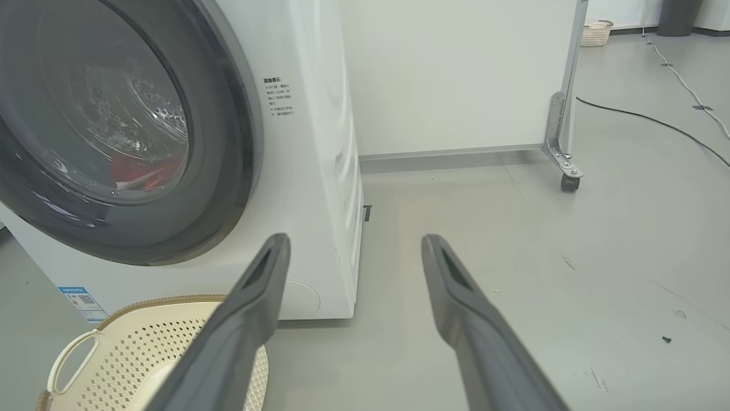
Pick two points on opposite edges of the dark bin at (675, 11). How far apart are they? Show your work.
Actual size ≈ 22.4 cm
Edges: (661, 9), (697, 15)
Apparent size = sqrt((697 - 661)^2 + (15 - 9)^2) = 36 px
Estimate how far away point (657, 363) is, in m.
0.53
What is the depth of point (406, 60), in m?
0.91
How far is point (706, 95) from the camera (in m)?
1.30
